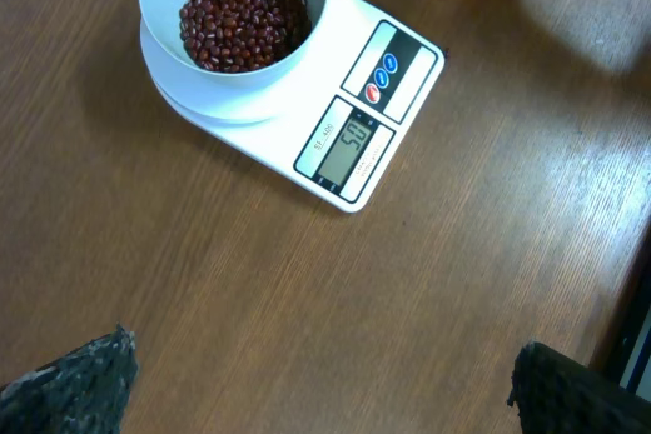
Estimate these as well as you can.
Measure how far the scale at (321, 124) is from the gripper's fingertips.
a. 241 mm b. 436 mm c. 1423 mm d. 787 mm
a
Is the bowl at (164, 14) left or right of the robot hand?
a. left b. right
a
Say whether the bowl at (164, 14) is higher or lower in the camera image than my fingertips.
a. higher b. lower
a
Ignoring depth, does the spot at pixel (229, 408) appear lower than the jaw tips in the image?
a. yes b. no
a
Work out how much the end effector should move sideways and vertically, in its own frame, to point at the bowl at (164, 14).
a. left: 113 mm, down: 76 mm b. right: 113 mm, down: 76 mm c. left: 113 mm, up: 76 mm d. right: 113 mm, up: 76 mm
c
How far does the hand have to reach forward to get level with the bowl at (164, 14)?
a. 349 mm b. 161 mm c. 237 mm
c
